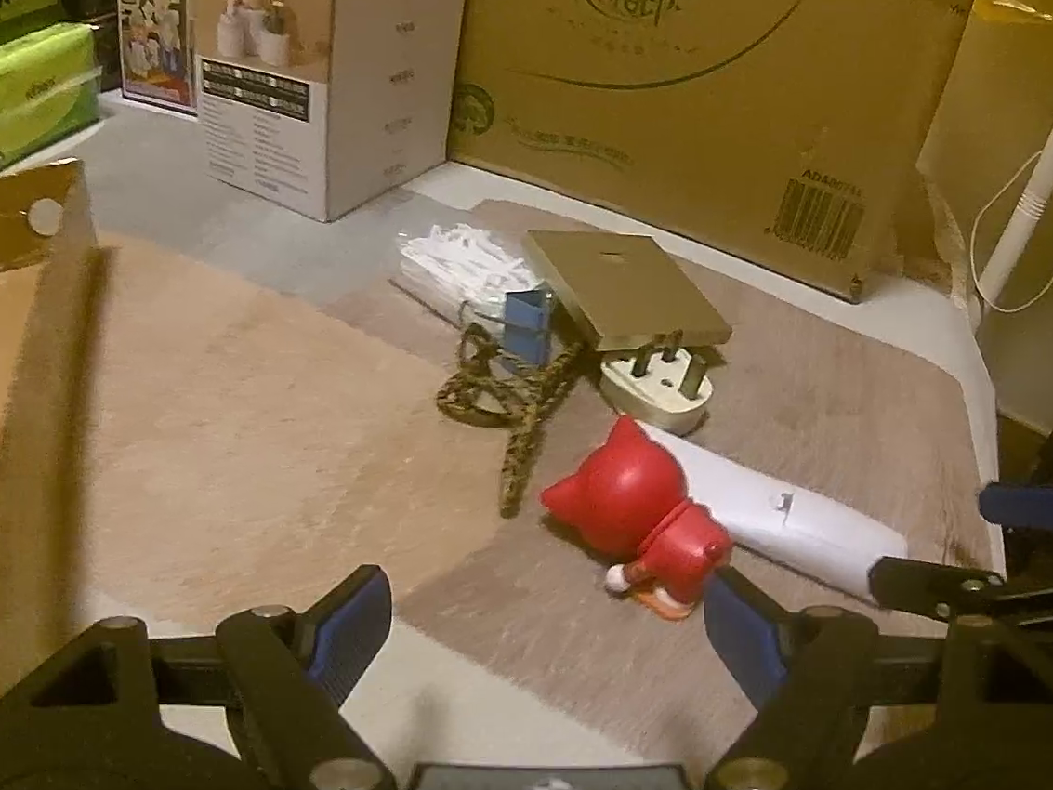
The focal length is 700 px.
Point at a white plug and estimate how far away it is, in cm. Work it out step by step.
Position in the image: (658, 384)
Edge pixels: (601, 362), (708, 402)
Span in the image = √((708 − 601)² + (402 − 362)²) = 114 px
Physical span ≈ 5.3 cm
Depth = focal length × physical span / span in the image = 700 × 5.3 / 114 = 32.5 cm
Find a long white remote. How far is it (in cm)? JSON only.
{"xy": [802, 533], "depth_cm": 27.3}
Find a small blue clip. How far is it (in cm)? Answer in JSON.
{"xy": [528, 328], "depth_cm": 31.4}
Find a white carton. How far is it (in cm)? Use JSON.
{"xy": [333, 63], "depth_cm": 34.1}
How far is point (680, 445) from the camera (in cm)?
30.0
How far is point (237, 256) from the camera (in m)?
0.369
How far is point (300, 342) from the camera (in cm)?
32.5
